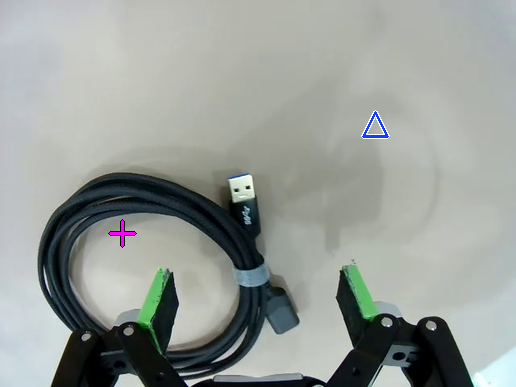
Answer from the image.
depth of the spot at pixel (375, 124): 14.8 centimetres
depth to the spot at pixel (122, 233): 15.6 centimetres
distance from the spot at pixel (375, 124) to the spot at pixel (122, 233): 15.5 centimetres
